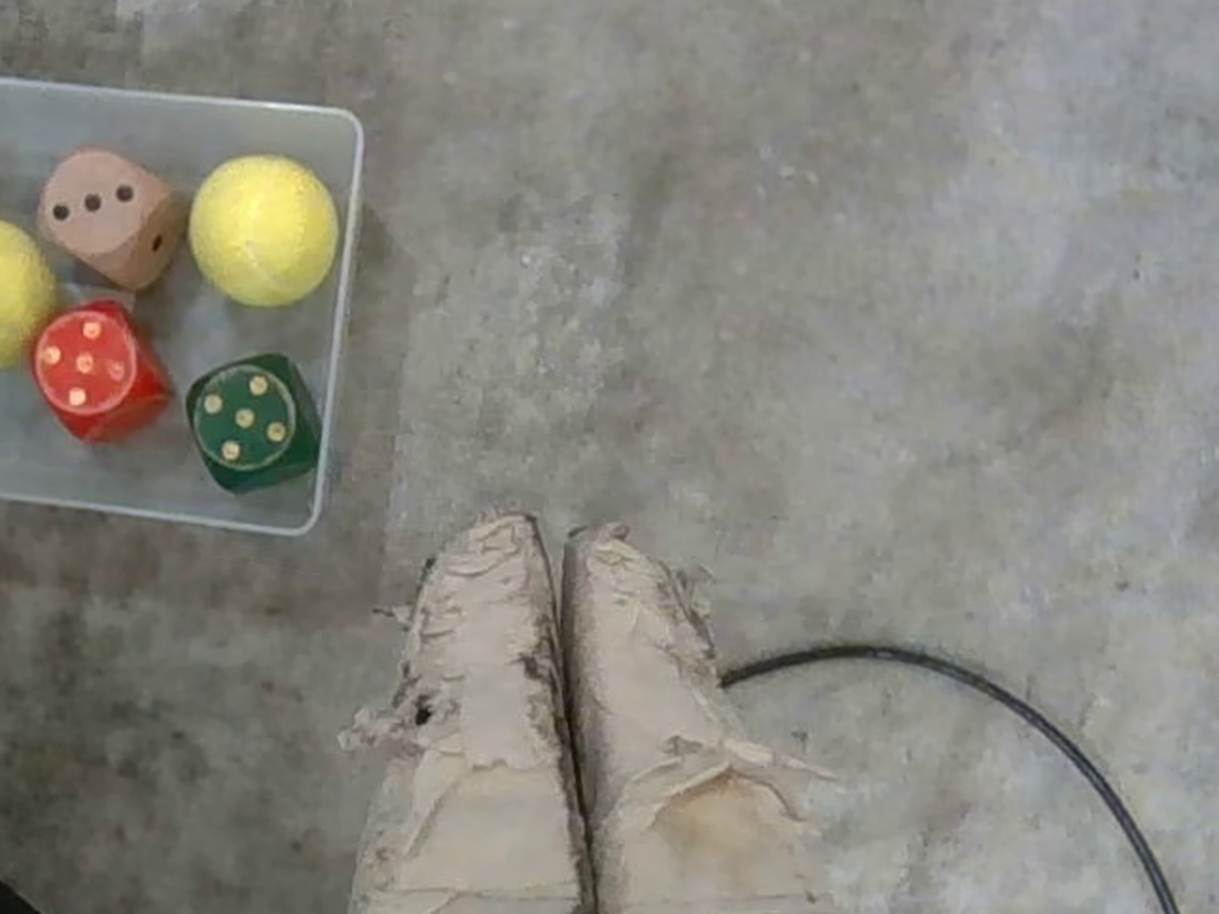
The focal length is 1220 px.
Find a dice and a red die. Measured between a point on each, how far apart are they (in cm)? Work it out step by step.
Dice: at (110, 209), depth ~ 53.7 cm
Red die: at (93, 364), depth ~ 54.1 cm
Offset across the image ~ 6.9 cm
Depth offset = 54.1 - 53.7 = 0.4 cm
Straight-line distance = sqrt(offset across the image**2 + depth offset**2) = sqrt(6.9**2 + 0.4**2) = 6.9 cm
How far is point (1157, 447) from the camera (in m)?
0.571
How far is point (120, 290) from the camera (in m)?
0.585
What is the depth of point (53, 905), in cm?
61.0
